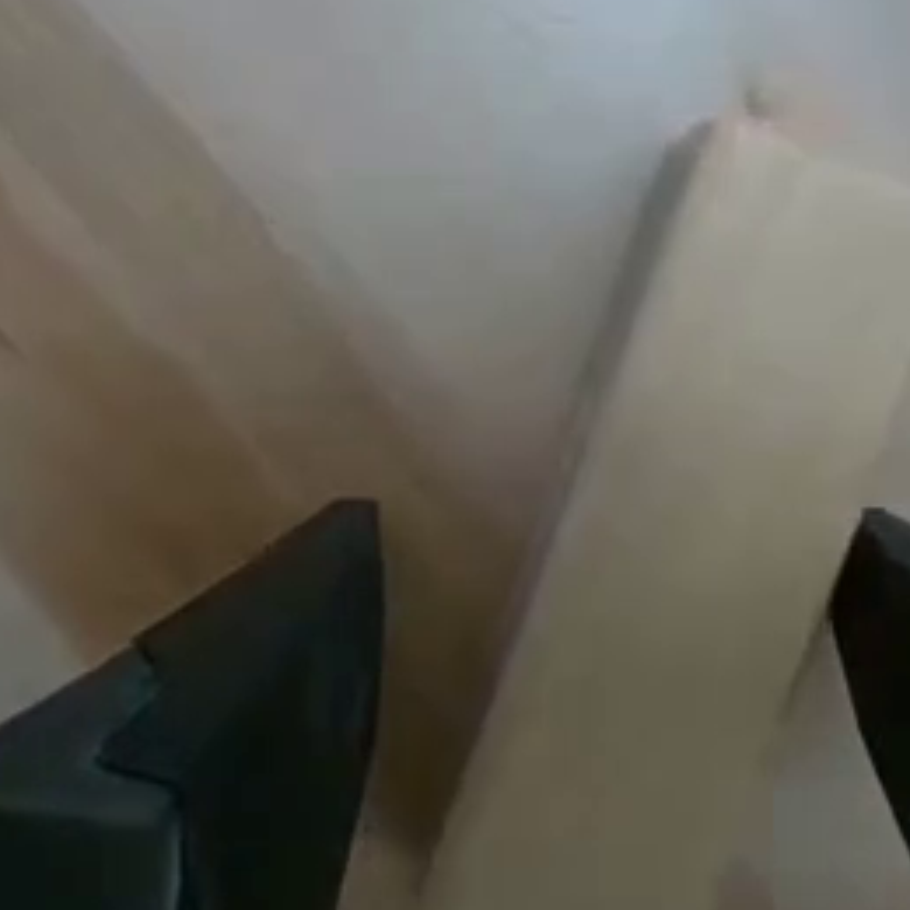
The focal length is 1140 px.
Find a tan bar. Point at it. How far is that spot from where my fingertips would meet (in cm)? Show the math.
Where the fingertips would meet: at (621, 550), depth ≈ 10.9 cm
Tan bar: at (687, 561), depth ≈ 9.8 cm
Ahead = object depth - fingertip depth = 9.8 - 10.9 = -1.1 cm
Right of the fingertips ≈ 0.5 cm
Down from the fingertips ≈ -0.1 cm
Straight-line distance = √(ahead² + right² + down²) = √((-1.1)² + 0.5² + (-0.1)²) = 1.2 cm
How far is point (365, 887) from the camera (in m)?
0.11
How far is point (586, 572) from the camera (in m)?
0.10
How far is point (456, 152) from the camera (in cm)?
10.8
